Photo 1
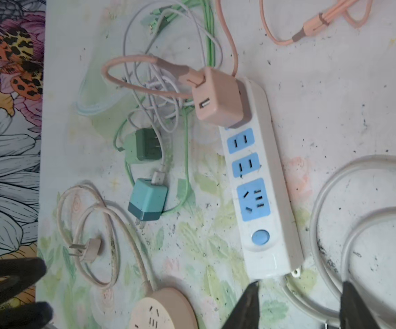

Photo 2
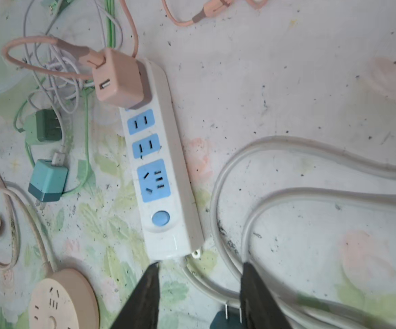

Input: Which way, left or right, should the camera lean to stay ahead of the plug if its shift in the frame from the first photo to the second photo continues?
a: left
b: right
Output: a
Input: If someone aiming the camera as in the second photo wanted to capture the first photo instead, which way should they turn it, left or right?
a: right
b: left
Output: b
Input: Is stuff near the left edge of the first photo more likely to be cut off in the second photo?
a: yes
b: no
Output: a
